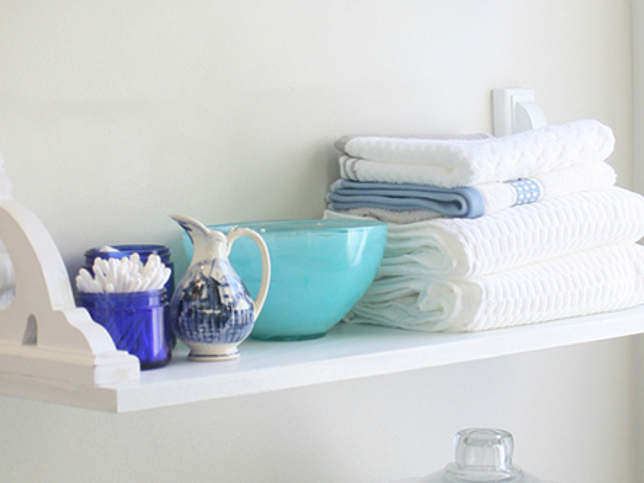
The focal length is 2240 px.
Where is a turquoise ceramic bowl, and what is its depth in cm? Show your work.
Location: (308, 271)
Opposite edges: (249, 291), (385, 243)
Span in pixels = sqrt((385 - 249)**2 + (291 - 243)**2) = 144 px
Physical span ~ 11.2 cm
Depth = focal length * physical span / span in pixels = 2240 * 11.2 / 144 = 174.2 cm
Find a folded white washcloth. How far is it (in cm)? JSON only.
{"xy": [512, 236], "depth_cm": 179.3}
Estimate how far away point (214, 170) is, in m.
1.84
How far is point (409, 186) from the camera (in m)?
1.83
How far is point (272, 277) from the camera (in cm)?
172.2
